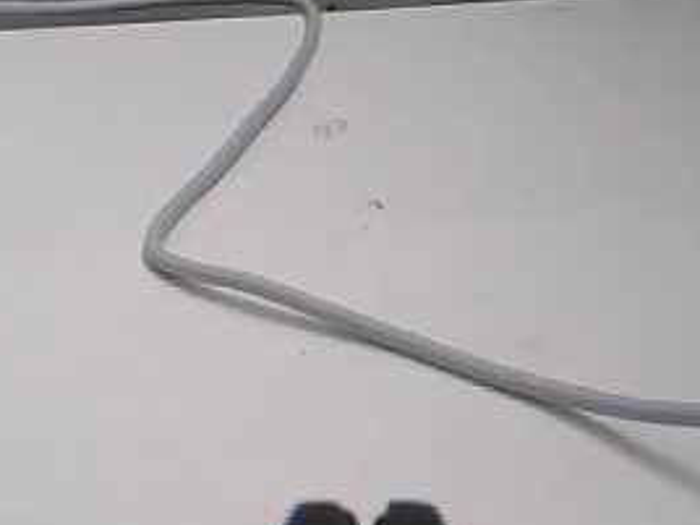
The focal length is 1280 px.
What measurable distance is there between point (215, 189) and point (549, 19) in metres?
0.23

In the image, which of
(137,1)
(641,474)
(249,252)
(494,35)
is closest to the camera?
(641,474)

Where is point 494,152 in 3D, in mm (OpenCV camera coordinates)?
(61, -46, 548)

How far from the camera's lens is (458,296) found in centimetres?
45.9

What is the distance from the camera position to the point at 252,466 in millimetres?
388

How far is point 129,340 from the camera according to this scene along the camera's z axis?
1.448 feet

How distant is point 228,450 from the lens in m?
0.39

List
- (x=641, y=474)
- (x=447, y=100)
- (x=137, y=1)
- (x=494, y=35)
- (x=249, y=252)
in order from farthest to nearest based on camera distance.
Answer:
(x=137, y=1), (x=494, y=35), (x=447, y=100), (x=249, y=252), (x=641, y=474)

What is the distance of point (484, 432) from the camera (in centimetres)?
39.8

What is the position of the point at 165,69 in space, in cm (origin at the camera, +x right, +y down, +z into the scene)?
(-8.9, -9.3, 62.3)

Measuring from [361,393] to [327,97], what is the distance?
0.699 ft

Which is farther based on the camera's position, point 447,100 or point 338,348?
point 447,100

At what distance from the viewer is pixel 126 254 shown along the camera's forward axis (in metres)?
0.49

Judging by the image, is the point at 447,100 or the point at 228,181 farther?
the point at 447,100

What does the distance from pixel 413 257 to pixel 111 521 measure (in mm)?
164

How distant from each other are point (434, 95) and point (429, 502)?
26.5 centimetres

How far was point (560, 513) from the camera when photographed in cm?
36.9

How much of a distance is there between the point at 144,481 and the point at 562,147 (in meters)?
0.25

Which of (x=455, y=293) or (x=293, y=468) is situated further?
(x=455, y=293)

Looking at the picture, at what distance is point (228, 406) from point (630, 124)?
24.9 cm

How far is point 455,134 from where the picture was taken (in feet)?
1.84

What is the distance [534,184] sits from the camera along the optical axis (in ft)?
1.72

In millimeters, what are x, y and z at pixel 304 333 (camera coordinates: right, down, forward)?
(-16, 24, 443)
